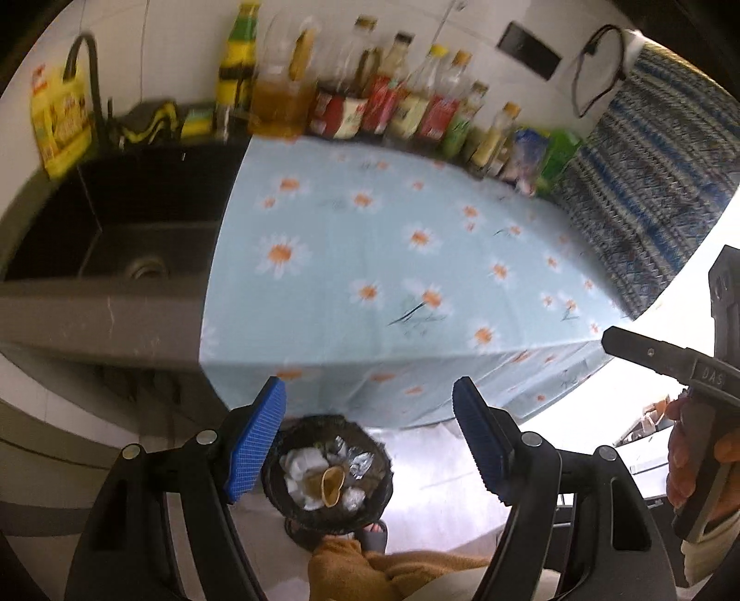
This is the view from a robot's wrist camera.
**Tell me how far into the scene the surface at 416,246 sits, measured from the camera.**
14.4 in, roughly.

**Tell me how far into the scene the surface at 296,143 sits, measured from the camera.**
17.2 in, roughly.

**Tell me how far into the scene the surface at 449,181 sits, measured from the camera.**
20.1 in, roughly.

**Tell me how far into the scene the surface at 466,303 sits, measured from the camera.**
13.2 in, roughly.

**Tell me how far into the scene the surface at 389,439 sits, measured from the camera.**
42.1 in, roughly.

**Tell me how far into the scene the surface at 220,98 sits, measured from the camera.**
14.2 in, roughly.

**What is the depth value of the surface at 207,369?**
8.6 in from the camera.

